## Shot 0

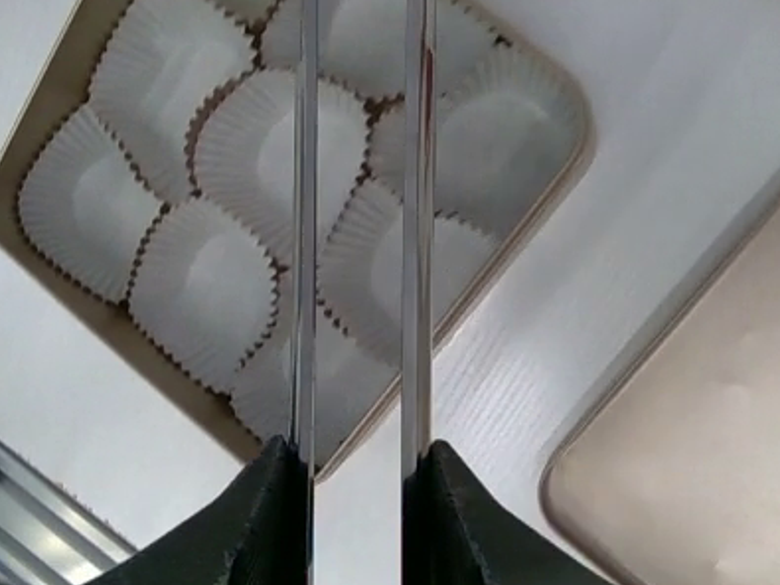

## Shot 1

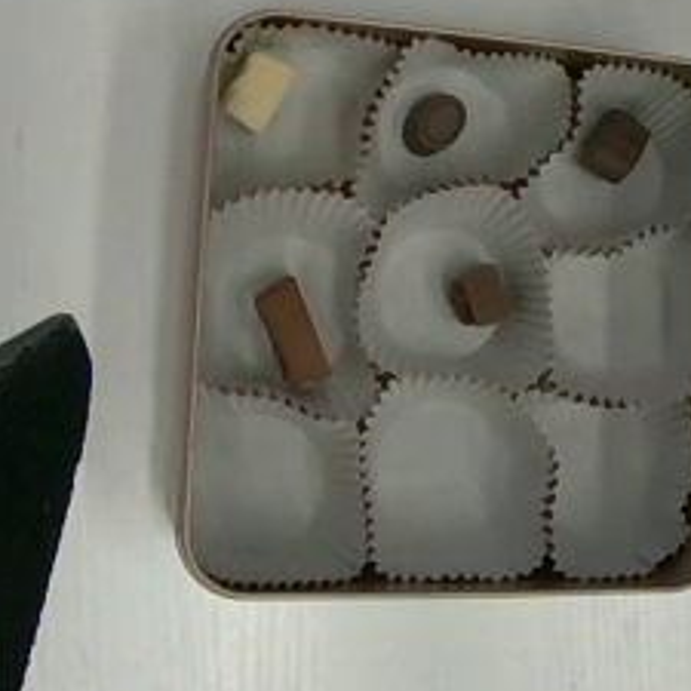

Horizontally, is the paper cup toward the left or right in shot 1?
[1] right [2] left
1
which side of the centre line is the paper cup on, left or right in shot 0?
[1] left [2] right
1
